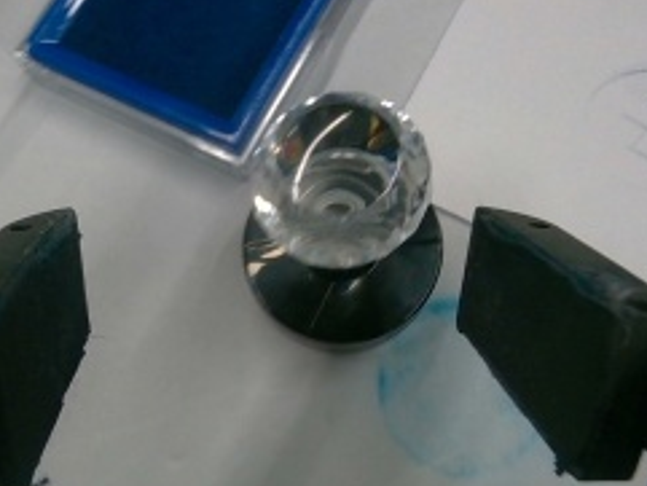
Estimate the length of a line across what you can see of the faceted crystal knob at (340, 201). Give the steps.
Physical span ≈ 3.3 cm
Endpoints: (340, 95), (340, 267)
Span in pixels = 267 − 95 = 172 px
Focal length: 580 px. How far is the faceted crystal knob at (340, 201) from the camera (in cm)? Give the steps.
Depth = focal length × physical span ÷ span in pixels = 580 × 3.3 ÷ 172 = 11.1 cm
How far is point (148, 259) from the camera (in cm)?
18.4
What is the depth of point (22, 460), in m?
0.082
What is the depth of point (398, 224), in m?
0.113
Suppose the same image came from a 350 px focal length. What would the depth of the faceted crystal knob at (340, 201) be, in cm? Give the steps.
Depth = focal length × physical span ÷ span in pixels = 350 × 3.3 ÷ 172 = 6.7 cm
